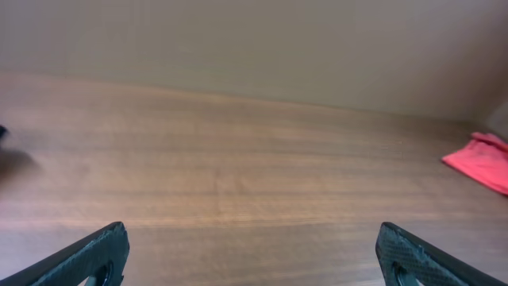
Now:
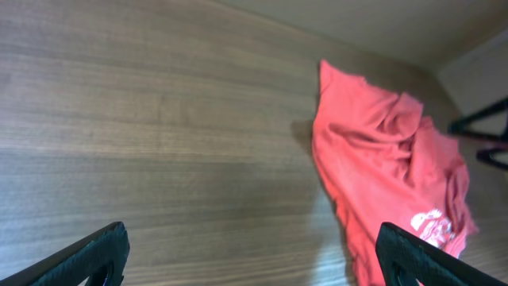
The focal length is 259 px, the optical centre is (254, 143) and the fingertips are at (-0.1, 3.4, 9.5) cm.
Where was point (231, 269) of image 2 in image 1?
out of view
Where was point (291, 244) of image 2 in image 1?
out of view
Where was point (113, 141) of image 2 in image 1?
[173, 213]
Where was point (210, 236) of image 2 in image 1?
out of view
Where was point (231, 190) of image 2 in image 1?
[301, 253]
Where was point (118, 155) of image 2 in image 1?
[179, 225]
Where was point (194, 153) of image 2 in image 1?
[254, 218]
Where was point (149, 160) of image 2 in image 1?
[209, 227]
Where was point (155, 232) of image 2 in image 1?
out of view
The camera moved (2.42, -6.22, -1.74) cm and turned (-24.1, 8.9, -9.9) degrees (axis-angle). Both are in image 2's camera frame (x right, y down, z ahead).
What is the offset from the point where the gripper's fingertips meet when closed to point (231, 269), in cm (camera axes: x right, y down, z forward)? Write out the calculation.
Match in image 1: out of view, so can't triangulate
Estimated depth: about 28.4 cm
Right of the camera = (x - centre x) * depth / focal length = (231 - 254) * 28.4 / 259 = -2.5 cm
Down from the camera = (y - centre y) * depth / focal length = (269 - 143) * 28.4 / 259 = 13.8 cm
Offset = (right, down, depth) - fingertips = (-2.5, 13.8, 28.4) - (-0.1, 3.4, 9.5) = (-2.4, 10.4, 18.9) cm
Between the fingers? no
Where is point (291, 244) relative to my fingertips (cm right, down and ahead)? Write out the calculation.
Match in image 1: out of view, so can't triangulate
Estimated depth: about 33.1 cm
Right of the camera = (x - centre x) * depth / focal length = (291 - 254) * 33.1 / 259 = 4.7 cm
Down from the camera = (y - centre y) * depth / focal length = (244 - 143) * 33.1 / 259 = 12.9 cm
Offset = (right, down, depth) - fingertips = (4.7, 12.9, 33.1) - (-0.1, 3.4, 9.5) = (4.8, 9.5, 23.6) cm
Between the fingers? no
